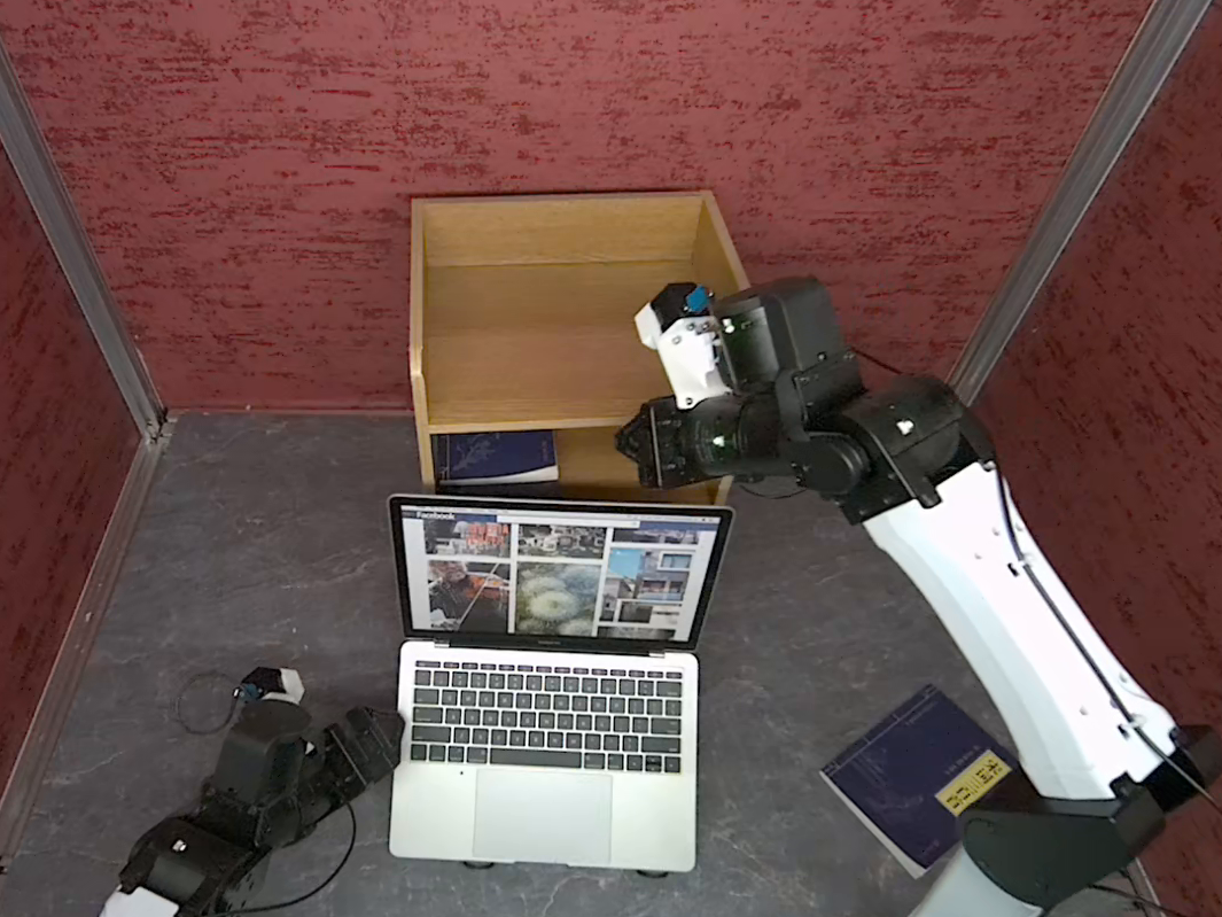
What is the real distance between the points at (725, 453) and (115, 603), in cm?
81.0
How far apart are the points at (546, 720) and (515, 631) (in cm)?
9.6
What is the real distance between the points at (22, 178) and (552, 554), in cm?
74.6
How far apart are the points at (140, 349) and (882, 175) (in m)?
1.00
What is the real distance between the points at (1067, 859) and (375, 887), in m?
0.61
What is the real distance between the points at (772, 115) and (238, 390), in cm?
81.1
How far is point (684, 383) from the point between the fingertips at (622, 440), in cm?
10.9
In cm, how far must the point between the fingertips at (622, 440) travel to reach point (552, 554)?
12.8
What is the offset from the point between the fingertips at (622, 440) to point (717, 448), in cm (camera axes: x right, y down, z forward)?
4.9, 1.4, -13.0
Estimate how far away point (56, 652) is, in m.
1.04
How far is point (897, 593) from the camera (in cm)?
104.7
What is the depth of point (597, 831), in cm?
83.4
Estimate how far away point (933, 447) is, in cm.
45.8
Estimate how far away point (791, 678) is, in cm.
97.0
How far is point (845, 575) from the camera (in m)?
1.07
